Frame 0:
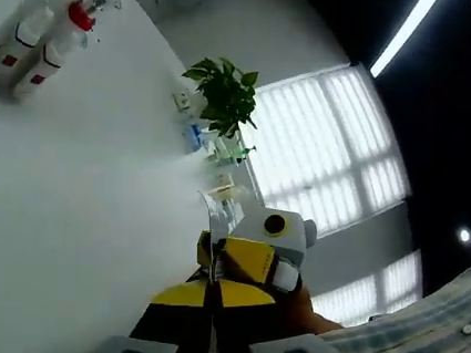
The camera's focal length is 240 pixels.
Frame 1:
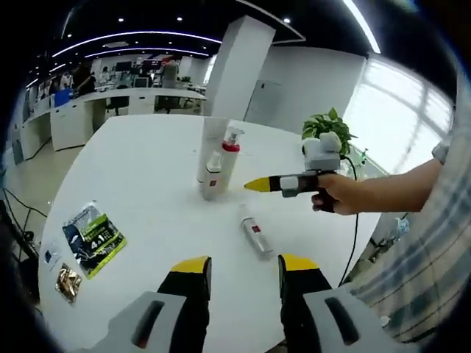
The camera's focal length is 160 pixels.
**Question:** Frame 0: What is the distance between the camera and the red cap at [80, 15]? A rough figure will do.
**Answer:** Around 16 cm.

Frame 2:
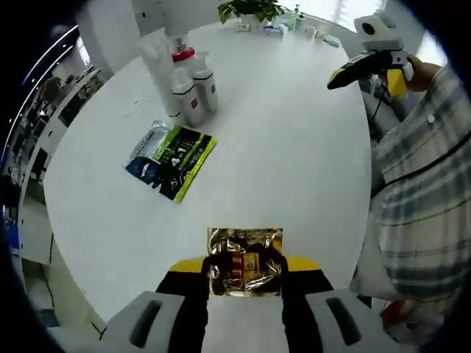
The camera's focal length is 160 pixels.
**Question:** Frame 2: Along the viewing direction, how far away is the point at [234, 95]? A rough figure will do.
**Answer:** Around 29 cm.

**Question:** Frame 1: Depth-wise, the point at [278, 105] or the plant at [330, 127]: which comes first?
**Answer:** The plant at [330, 127].

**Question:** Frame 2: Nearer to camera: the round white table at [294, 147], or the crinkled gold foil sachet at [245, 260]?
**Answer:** The crinkled gold foil sachet.

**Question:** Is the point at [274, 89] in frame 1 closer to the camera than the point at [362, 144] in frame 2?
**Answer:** No.

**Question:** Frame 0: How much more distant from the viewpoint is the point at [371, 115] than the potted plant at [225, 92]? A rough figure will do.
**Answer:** Around 140 cm.

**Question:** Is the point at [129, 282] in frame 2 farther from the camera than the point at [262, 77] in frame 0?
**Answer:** No.

